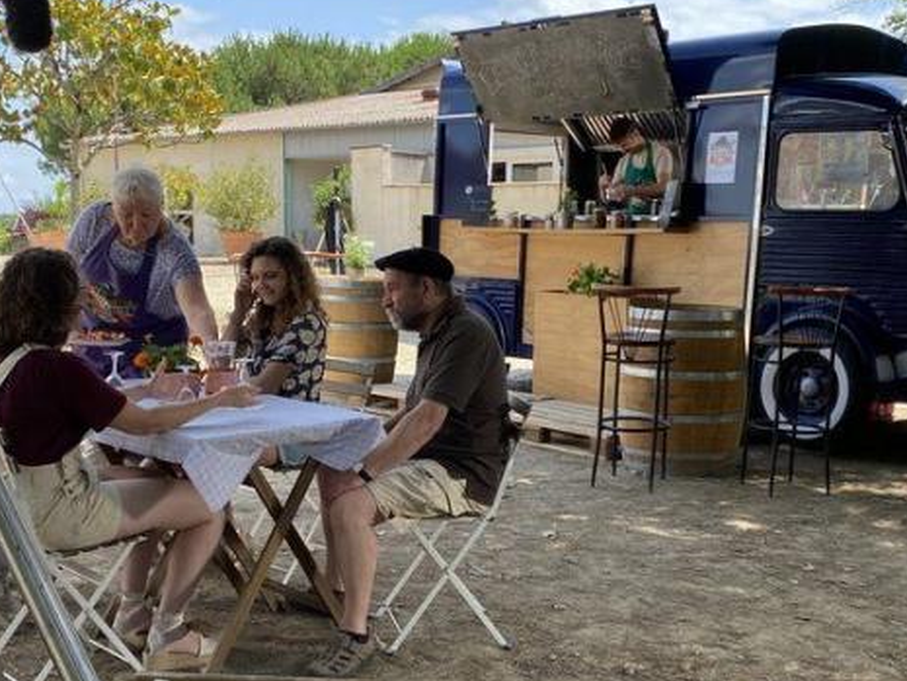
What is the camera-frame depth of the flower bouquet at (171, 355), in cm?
391.6
